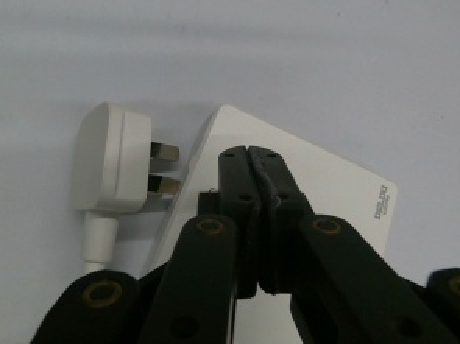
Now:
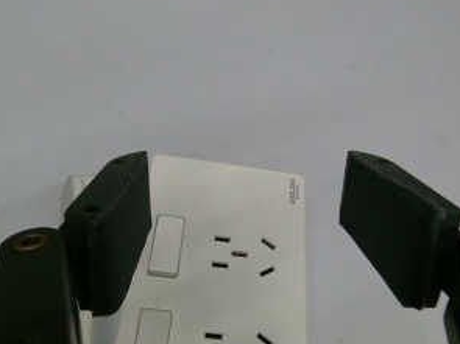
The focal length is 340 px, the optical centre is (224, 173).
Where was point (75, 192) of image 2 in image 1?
[110, 129]
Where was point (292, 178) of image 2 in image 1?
[385, 185]
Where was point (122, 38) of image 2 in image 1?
out of view
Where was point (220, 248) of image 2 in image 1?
hidden
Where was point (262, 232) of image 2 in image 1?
hidden
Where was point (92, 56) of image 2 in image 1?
out of view
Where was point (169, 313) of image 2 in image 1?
hidden
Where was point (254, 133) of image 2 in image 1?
[340, 107]
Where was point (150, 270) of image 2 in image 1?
hidden
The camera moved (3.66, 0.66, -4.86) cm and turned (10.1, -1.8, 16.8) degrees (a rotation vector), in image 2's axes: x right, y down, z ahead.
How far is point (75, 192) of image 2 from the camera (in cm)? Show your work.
In image 1: (110, 129)
Lens distortion: small
Corrected for the turn = (110, 129) rotated by (-10.1, 1.8, -16.8) degrees = (122, 221)
Shift in x = 122 - 75 = 47 px
Pixels from centre = 122 - 224 = -102 px
Depth = (focal length * move right - pixels from centre * move ahead) / shift = (340 * 3.66 - (-102) * (-4.86)) / 47 = (1244.4 - 495.72) / 47 = 748.68 / 47 = 15.9 cm
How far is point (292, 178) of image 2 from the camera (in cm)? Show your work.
In image 1: (385, 185)
Lens distortion: small
Corrected for the turn = (385, 185) rotated by (-10.1, 1.8, -16.8) degrees = (405, 195)
Shift in x = 405 - 292 = 113 px
Pixels from centre = 405 - 224 = 181 px
Depth = (focal length * move right - pixels from centre * move ahead) / shift = (340 * 3.66 - 181 * (-4.86)) / 113 = (1244.4 - (-879.66)) / 113 = 2124.06 / 113 = 18.8 cm
